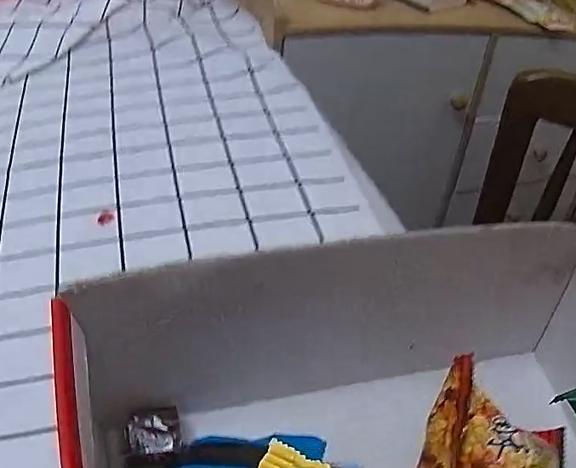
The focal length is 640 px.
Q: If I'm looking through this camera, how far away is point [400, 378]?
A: 365 millimeters
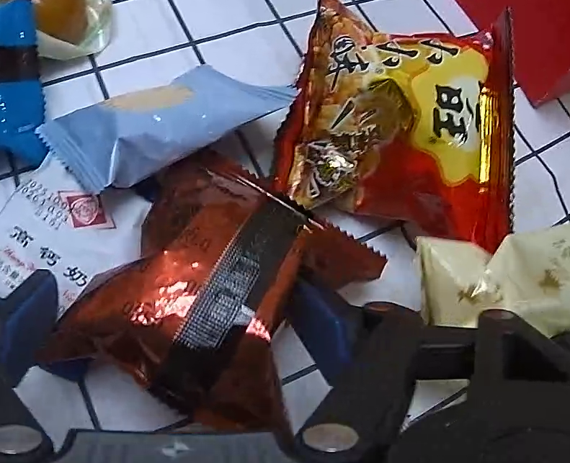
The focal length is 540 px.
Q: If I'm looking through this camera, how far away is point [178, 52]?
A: 233 millimeters
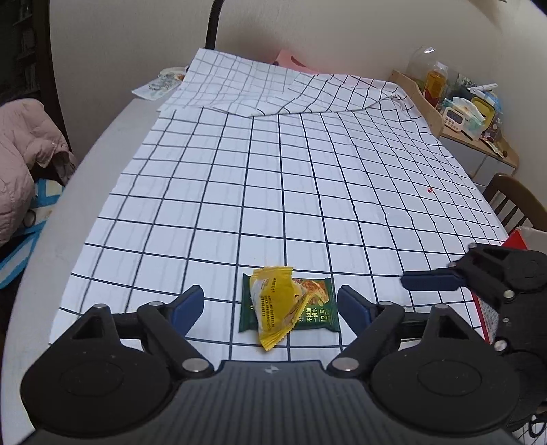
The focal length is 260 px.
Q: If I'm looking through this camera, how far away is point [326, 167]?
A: 371 millimeters
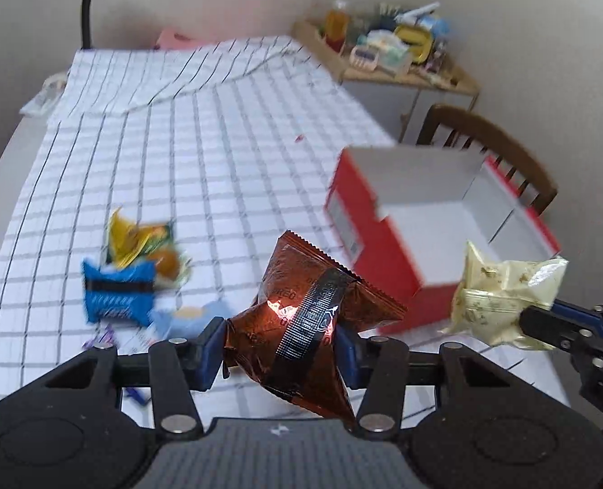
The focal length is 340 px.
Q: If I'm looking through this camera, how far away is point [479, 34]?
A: 914 millimeters
